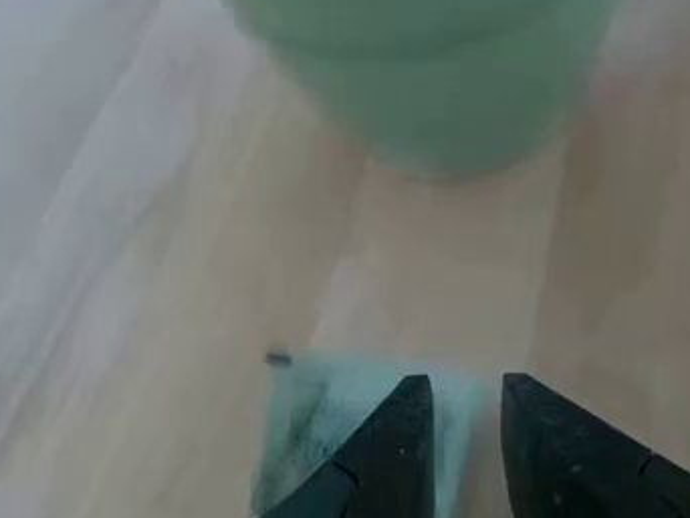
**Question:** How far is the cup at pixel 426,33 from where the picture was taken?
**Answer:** 10.3 cm.

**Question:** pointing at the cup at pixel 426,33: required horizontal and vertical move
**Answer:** About 0.6 cm to the left and 5.7 cm up.

